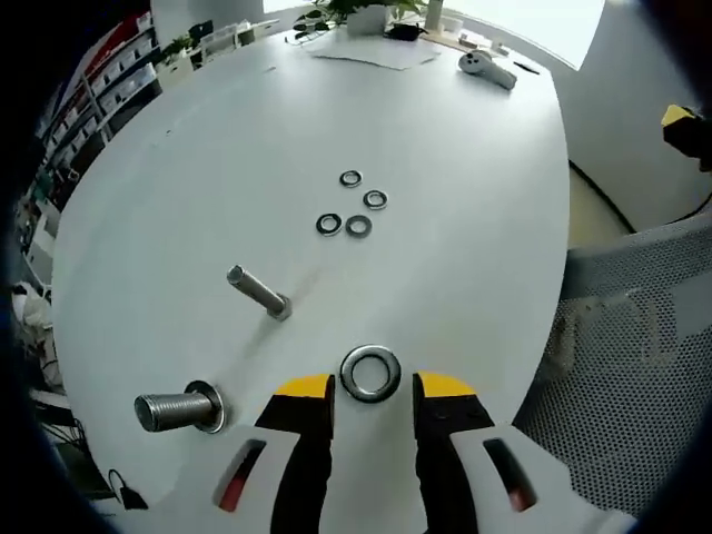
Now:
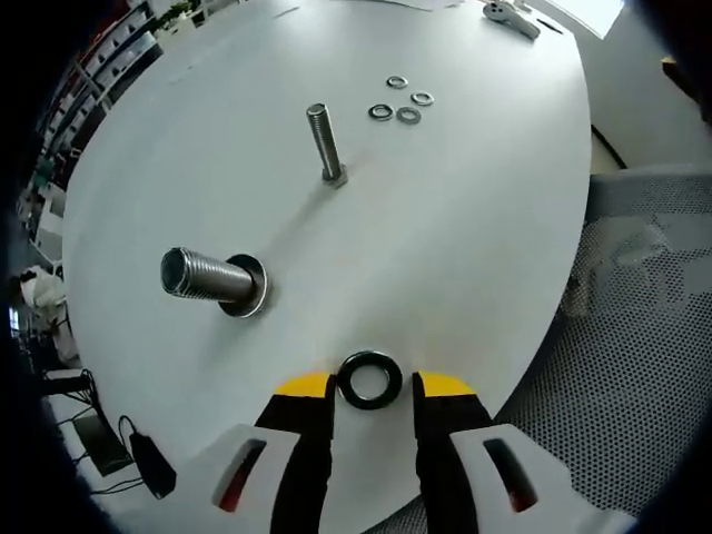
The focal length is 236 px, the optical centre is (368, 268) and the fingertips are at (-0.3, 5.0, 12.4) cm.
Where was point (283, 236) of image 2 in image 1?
[236, 364]
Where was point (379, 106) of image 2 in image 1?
[328, 216]
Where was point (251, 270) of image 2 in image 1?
[209, 394]
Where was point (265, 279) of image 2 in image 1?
[222, 406]
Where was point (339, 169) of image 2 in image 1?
[282, 305]
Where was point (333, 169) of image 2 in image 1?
[274, 307]
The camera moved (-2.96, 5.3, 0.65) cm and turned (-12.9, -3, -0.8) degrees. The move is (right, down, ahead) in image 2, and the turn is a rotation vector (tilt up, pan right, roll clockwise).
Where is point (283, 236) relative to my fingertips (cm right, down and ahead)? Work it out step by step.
Same point in image 1: (236, 364)
Lens distortion: too large to triangulate
Depth ≈ 14.2 cm
Right of the camera ≈ -5.4 cm
Down from the camera ≈ -2.1 cm
From the fingertips = (right, down, depth) - fingertips = (-5.4, -2.1, 14.2) - (-0.3, 5.0, 12.4) = (-5.1, -7.1, 1.8) cm
Between the fingers? no
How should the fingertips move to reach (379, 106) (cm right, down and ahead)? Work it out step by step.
Same point in image 1: (328, 216)
Lens distortion: too large to triangulate
Depth ≈ 16.1 cm
Right of the camera ≈ 1.0 cm
Down from the camera ≈ -13.5 cm
From the fingertips = (right, down, depth) - fingertips = (1.0, -13.5, 16.1) - (-0.3, 5.0, 12.4) = (1.3, -18.5, 3.7) cm
Between the fingers? no
